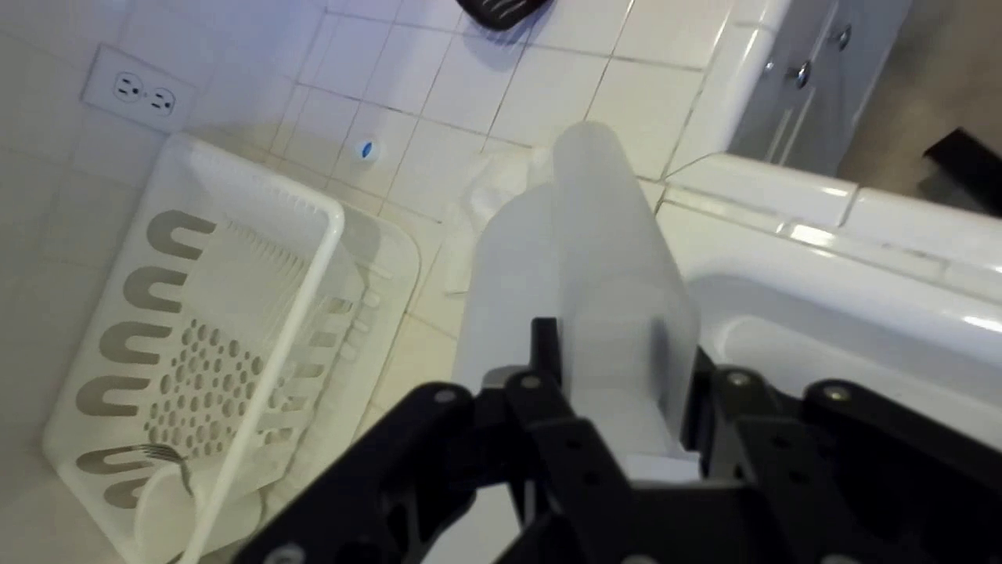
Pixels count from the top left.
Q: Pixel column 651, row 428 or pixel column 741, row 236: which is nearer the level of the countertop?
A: It's pixel column 741, row 236.
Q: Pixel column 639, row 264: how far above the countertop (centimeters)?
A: It's 35.9 cm up.
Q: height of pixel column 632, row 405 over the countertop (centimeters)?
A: It's 36.9 cm up.
